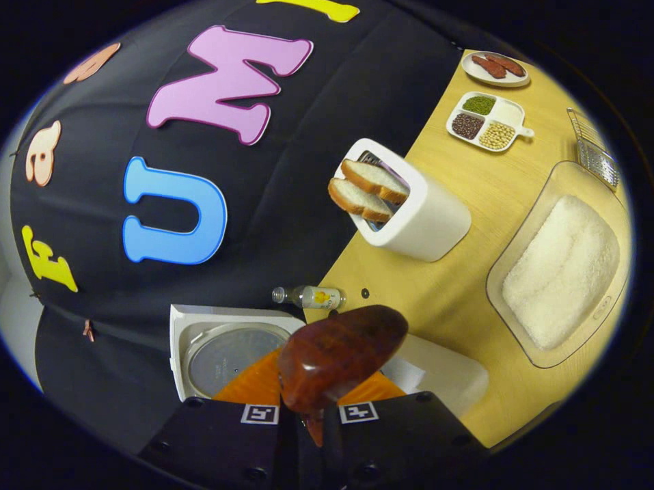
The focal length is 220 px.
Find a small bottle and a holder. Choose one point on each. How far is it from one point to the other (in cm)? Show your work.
Small bottle: at (311, 297), depth ≈ 53.9 cm
Holder: at (413, 216), depth ≈ 24.7 cm
Difference in the image plane ≈ 22.0 cm
Depth difference = 53.9 − 24.7 = 29.2 cm
Straight-line distance = √(difference in the image plane² + depth difference²) = √(22.0² + 29.2²) = 36.6 cm
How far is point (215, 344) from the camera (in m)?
0.267
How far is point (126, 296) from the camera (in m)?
0.540
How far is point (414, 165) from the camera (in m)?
0.428
